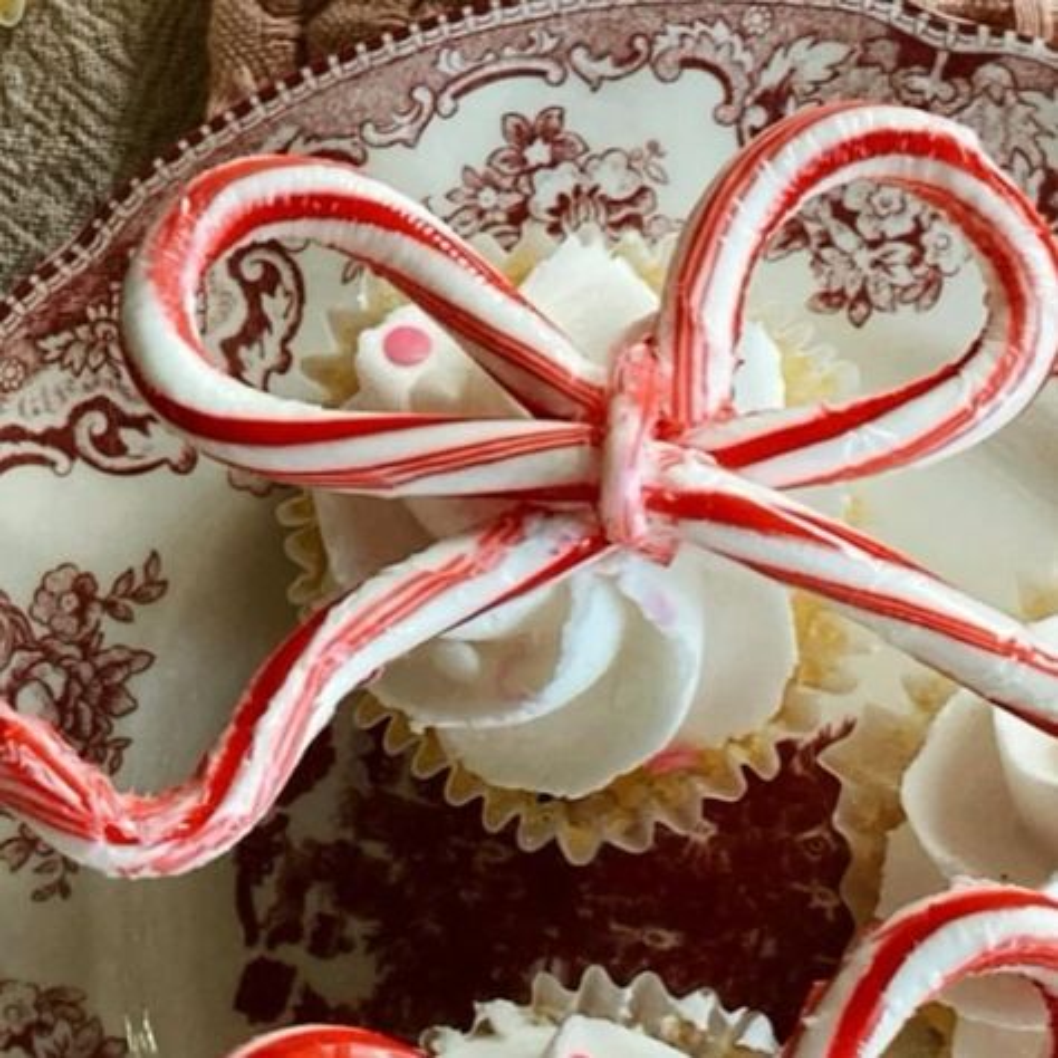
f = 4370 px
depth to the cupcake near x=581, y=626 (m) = 0.47
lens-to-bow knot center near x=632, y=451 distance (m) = 0.45
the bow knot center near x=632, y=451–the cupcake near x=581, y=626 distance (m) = 0.03
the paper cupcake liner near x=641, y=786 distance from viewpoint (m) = 0.51
